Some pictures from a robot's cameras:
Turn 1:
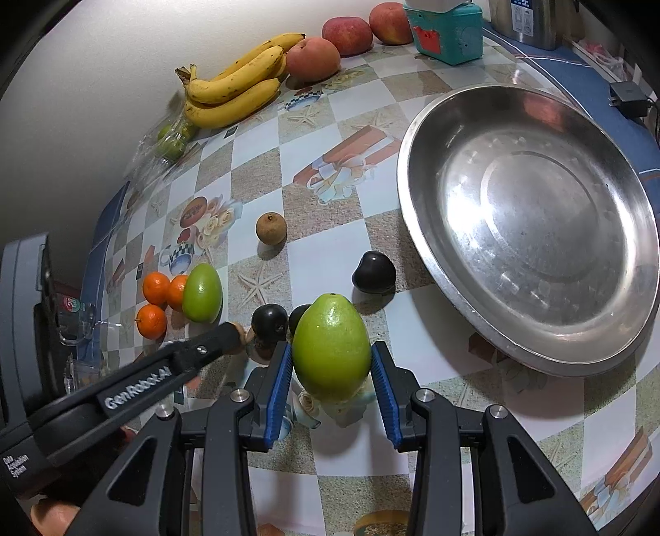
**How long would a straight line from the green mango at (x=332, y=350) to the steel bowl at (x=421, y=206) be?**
About 0.101 m, straight-line.

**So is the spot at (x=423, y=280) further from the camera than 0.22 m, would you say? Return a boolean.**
False

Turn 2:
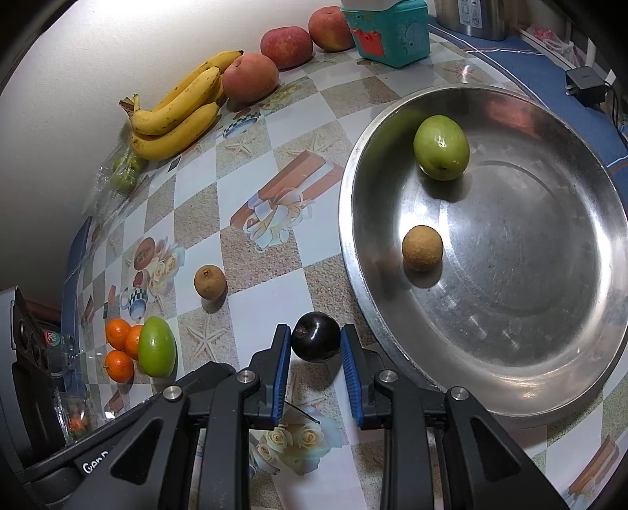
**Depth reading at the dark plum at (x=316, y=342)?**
Depth: 0.116 m.

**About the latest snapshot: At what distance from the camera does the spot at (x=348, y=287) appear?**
Roughly 0.148 m from the viewpoint.

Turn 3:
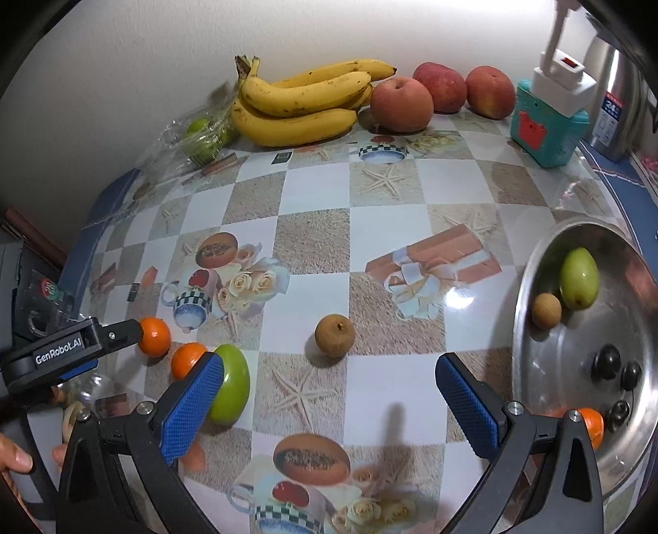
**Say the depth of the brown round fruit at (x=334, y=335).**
Around 0.147 m.

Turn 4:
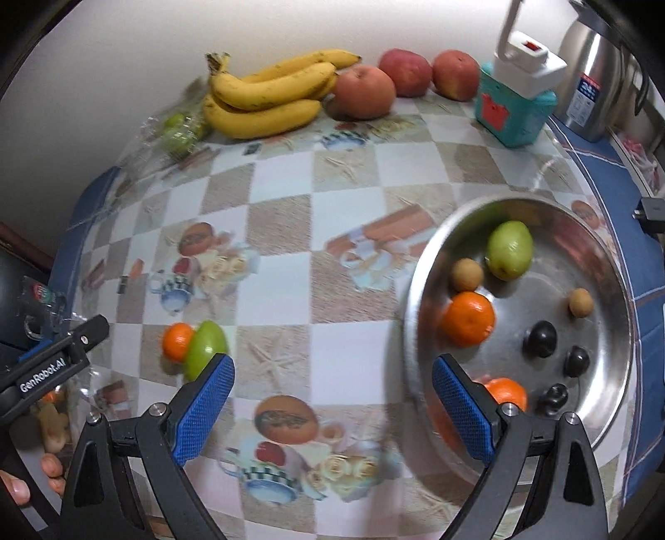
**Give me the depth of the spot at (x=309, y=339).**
That's 0.189 m.

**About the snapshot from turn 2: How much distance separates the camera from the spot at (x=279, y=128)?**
It's 0.208 m away.

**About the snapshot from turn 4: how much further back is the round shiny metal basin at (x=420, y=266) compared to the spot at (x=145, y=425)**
Roughly 0.103 m farther from the camera.

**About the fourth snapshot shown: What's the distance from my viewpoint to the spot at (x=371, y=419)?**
Its depth is about 0.161 m.

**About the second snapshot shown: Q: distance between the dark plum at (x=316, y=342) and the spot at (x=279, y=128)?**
That's roughly 0.202 m.

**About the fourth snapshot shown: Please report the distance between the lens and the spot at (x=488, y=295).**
Roughly 0.171 m.

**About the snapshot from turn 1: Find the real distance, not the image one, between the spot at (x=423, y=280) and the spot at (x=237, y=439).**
~0.139 m

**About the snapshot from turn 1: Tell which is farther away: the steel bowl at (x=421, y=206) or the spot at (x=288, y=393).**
The spot at (x=288, y=393) is more distant.

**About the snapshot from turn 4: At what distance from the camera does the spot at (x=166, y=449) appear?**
Around 0.048 m.

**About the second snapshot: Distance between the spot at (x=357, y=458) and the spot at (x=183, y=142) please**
It's about 0.381 m.

